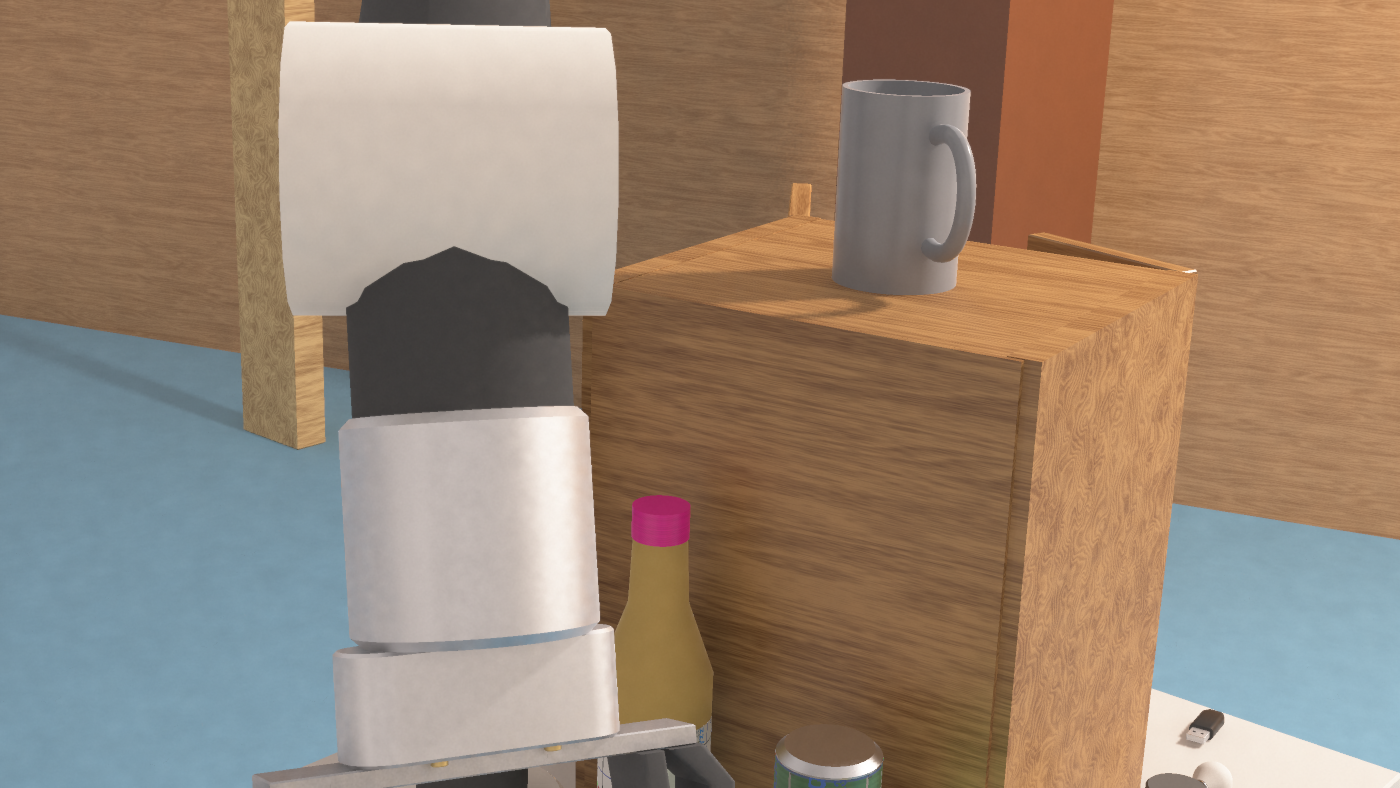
1. Can you tell how far the bottle at (x=661, y=629) is from the camera, in metres?
0.95 m or so.
2. The mug at (x=902, y=186) — depth, in metres?
It's 0.98 m away.
3. Guess how far the USB stick at (x=1205, y=726) is from the lens. Report lengths in metres.
Roughly 1.23 m.
4. Please report the distance between the lens and the spot at (x=1395, y=108). Report lengths in metres.
That's 3.53 m.
5. The spot at (x=225, y=13): how much farther than the spot at (x=543, y=772), in metres?
It's 3.43 m deeper.
6. Compare the depth of the spot at (x=184, y=295) and the spot at (x=304, y=525); which is closer to the camera?
The spot at (x=304, y=525), I think.
7. How far from the USB stick at (x=1205, y=726) is the bottle at (x=661, y=629), in metres?
About 0.46 m apart.
8. How do the spot at (x=315, y=326) and the spot at (x=383, y=554) compare, which is closer to the camera?
I'd say the spot at (x=383, y=554).
